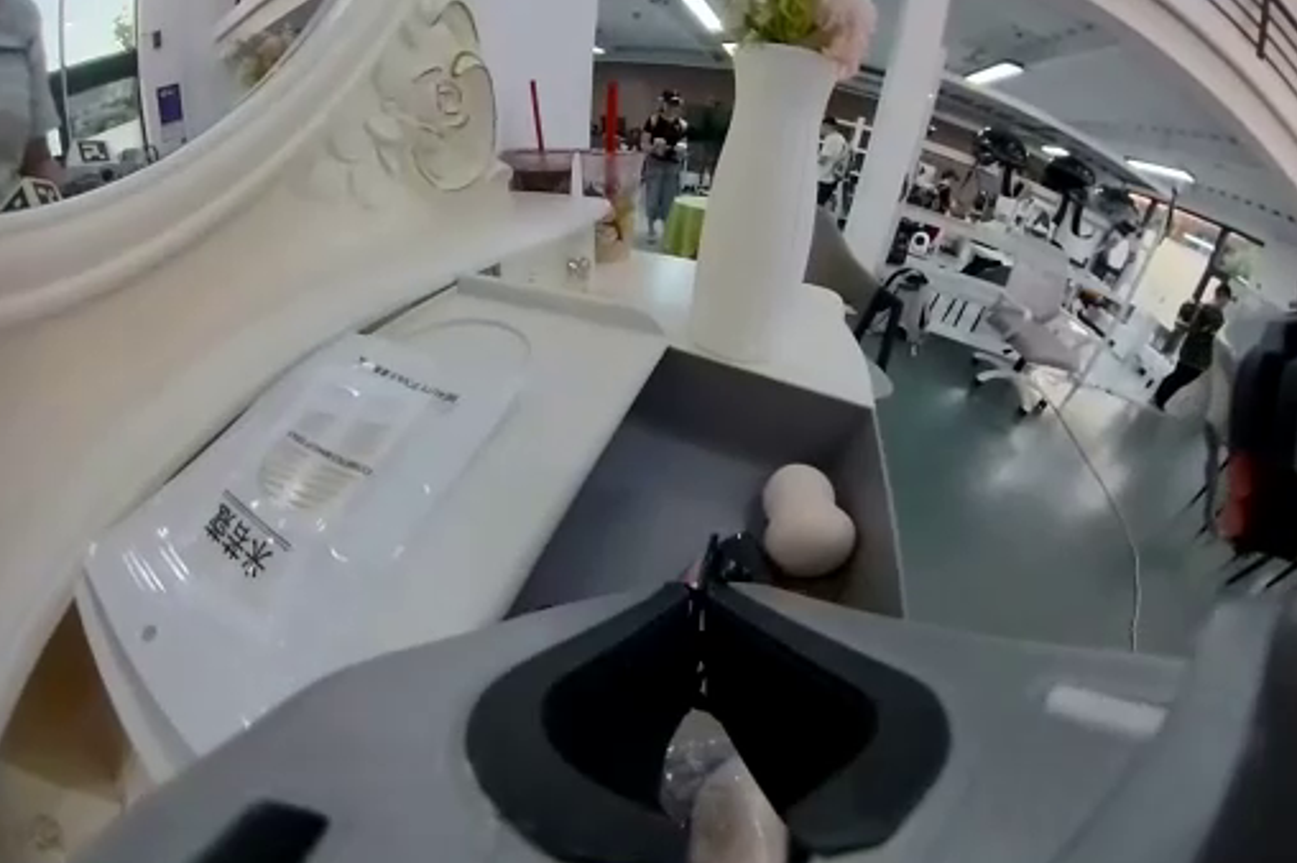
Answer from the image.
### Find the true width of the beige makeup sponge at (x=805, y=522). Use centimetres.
3.9 cm

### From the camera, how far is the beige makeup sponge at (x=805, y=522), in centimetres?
16.0 cm

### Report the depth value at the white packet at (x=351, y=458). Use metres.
0.107 m

